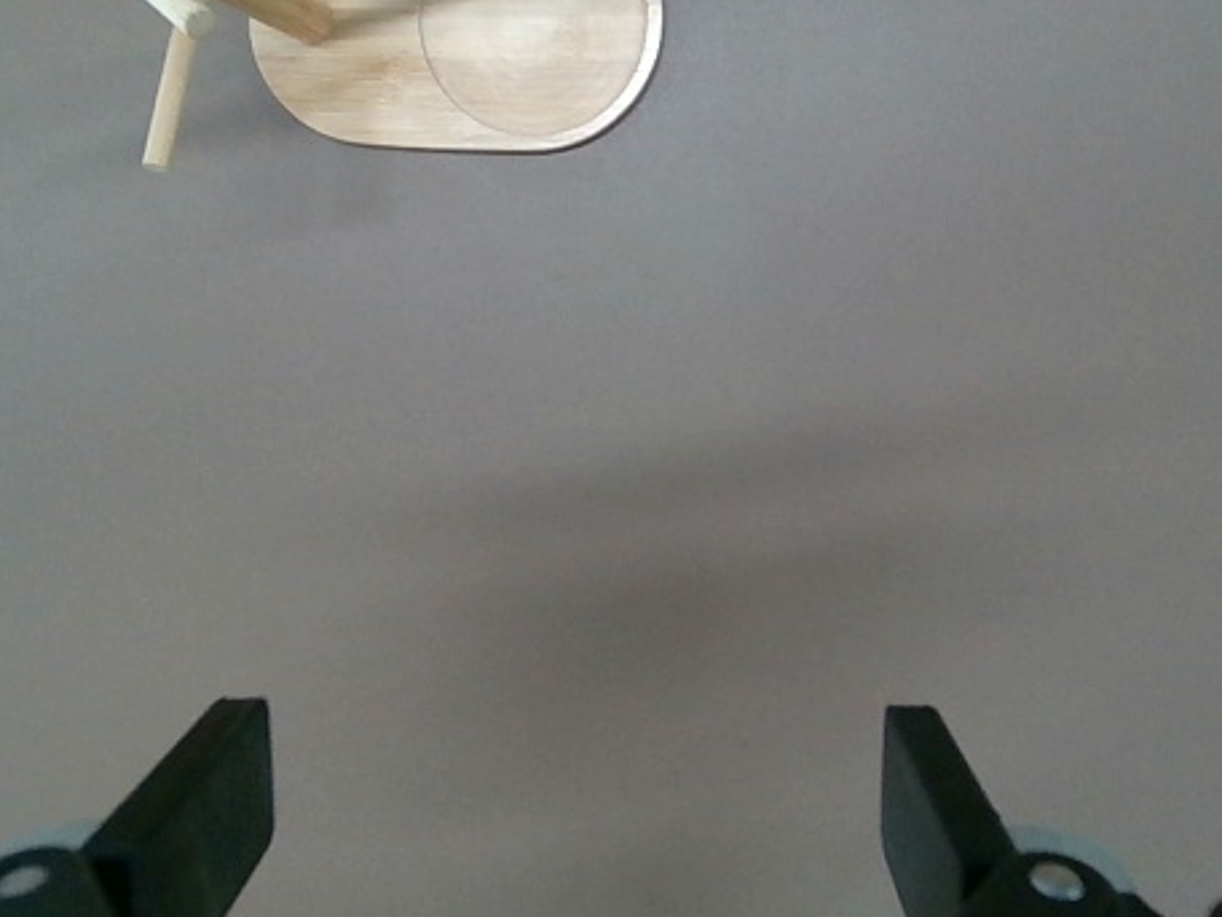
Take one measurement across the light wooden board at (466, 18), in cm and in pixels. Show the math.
True size ≈ 17.1 cm
Opposite edges: (336, 18), (660, 18)
Size in the image = 660 - 336 = 324 px
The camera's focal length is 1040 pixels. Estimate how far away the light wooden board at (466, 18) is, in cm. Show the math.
Distance from the camera = focal length · true size / size in the image = 1040 · 17.1 / 324 = 54.9 cm
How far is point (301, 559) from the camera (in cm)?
58.6
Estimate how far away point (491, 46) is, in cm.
54.3
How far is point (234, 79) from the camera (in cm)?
56.0
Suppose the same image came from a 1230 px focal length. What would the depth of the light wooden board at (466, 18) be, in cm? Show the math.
Distance from the camera = focal length · true size / size in the image = 1230 · 17.1 / 324 = 64.9 cm
